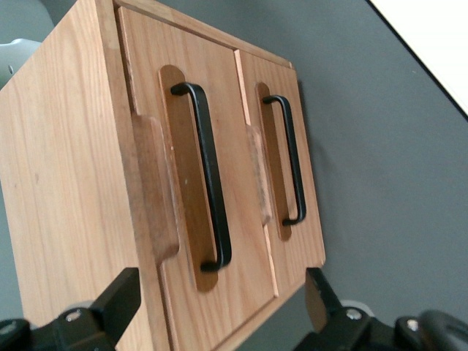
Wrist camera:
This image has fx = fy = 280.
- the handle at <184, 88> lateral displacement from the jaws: 1.4 inches to the left
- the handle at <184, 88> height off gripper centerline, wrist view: 4.6 inches up
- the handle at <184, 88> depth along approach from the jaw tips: 3.8 inches
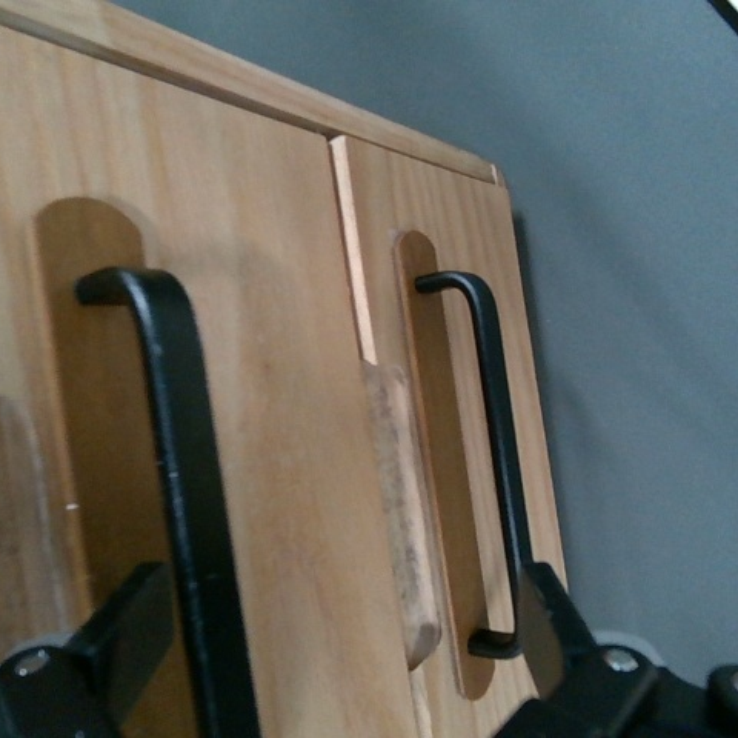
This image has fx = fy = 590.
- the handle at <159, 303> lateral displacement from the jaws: 1.5 inches to the left
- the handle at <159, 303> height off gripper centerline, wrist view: 2.8 inches up
